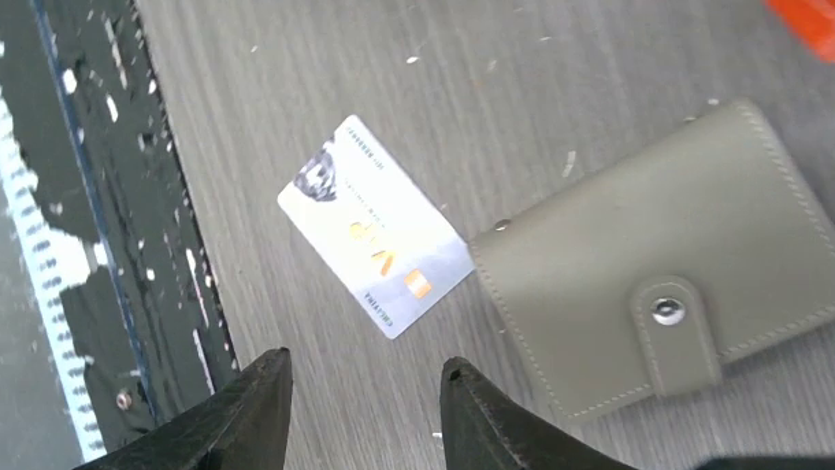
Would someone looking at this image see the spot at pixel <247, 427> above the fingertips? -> No.
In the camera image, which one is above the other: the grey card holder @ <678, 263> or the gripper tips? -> The grey card holder @ <678, 263>.
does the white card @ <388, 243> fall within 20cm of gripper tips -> Yes.
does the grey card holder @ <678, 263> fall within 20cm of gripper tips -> Yes.
